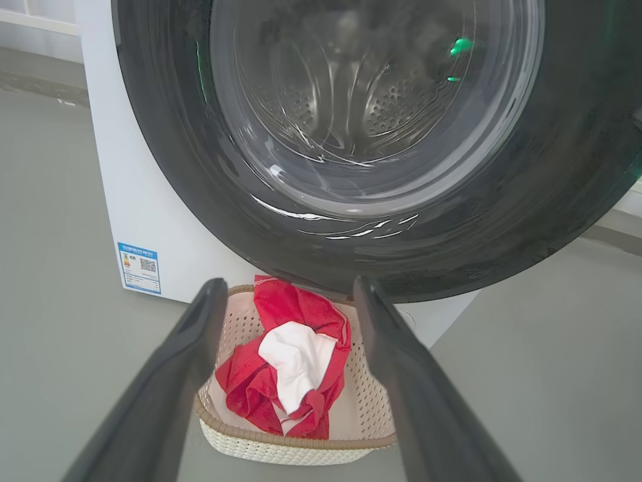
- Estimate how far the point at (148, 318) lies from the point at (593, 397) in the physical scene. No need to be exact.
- approximately 878 mm
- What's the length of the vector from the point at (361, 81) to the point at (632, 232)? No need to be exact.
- approximately 1431 mm
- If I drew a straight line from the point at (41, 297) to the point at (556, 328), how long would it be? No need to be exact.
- approximately 1101 mm
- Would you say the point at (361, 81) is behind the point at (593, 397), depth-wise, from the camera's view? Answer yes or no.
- no
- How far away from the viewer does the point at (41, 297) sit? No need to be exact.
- approximately 520 mm
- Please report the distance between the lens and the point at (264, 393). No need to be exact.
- approximately 405 mm
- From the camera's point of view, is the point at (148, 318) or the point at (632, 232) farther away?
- the point at (632, 232)
